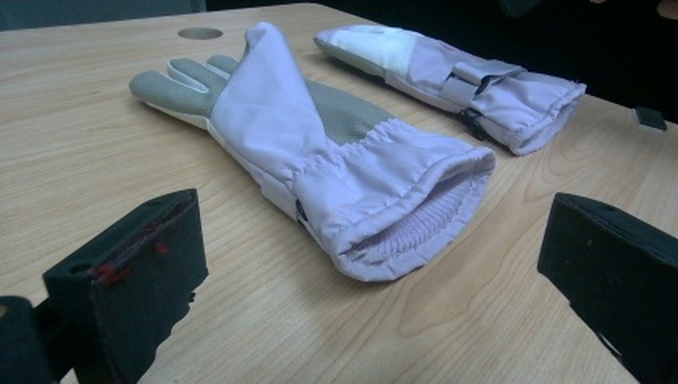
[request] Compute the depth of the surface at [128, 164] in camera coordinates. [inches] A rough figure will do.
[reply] 8
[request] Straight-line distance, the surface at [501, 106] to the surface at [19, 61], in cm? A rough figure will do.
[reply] 40
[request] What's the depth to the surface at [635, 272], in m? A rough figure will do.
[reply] 0.07
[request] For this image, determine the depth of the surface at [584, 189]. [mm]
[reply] 228
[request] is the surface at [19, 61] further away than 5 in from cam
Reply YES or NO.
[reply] YES
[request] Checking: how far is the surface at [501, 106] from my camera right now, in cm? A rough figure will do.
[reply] 25
